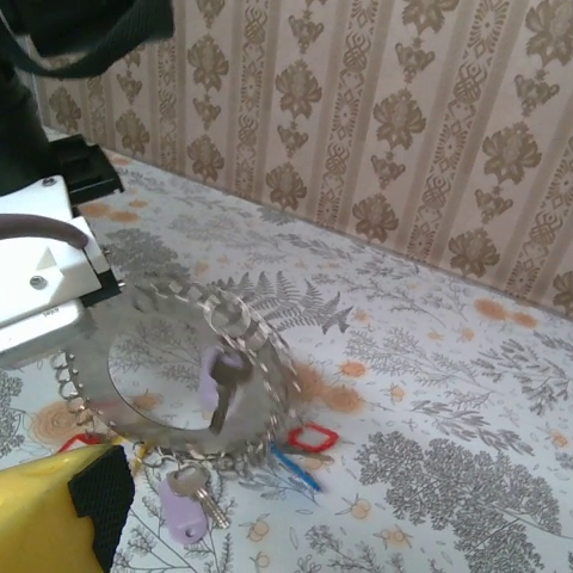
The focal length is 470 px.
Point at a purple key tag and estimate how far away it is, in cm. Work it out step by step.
Pixel: (184, 513)
Endpoints: (165, 514), (199, 504)
Apparent span = sqrt((199 - 165)^2 + (514 - 504)^2) = 35 px
Real span ≈ 2.1 cm
Depth = focal length * real span / apparent span = 470 * 2.1 / 35 = 28.2 cm
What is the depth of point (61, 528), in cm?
7.3
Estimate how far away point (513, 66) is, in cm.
50.2
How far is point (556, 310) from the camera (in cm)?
60.8
